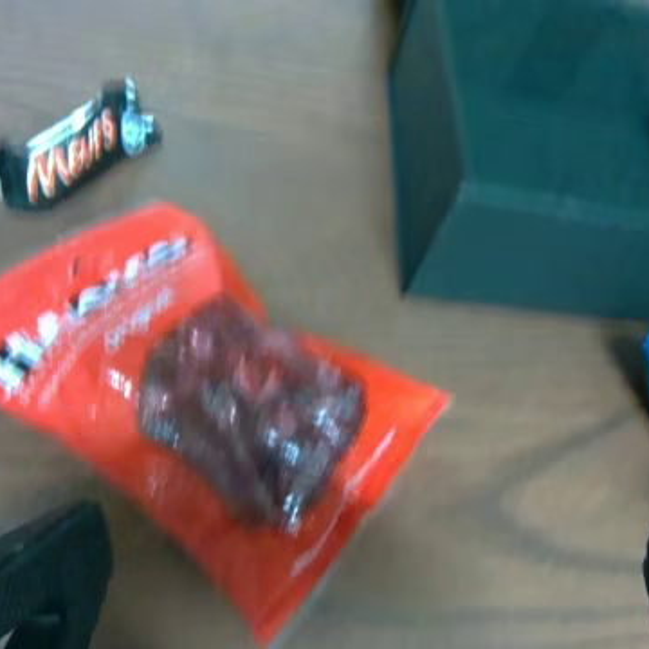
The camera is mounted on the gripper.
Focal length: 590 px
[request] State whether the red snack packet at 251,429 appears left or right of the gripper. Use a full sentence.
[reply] In the photo, the red snack packet at 251,429 is found to the left of the gripper.
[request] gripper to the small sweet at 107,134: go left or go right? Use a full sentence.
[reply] Aligning the TCP with the small sweet at 107,134 requires a shift to the left.
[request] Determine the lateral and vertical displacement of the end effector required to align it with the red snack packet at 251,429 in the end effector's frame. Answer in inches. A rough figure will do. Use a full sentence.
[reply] To center the red snack packet at 251,429 on the tool axis, the gripper moves 2 inches to the left and 2 inches down.
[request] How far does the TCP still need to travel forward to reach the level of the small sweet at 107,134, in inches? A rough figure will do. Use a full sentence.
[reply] The axial distance from the jaws to the small sweet at 107,134 is 8 inches.
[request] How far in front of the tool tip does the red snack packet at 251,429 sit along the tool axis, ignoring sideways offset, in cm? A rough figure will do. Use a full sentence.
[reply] Depth-wise, along the approach, the red snack packet at 251,429 lies in front of the fingers by 9 centimeters.
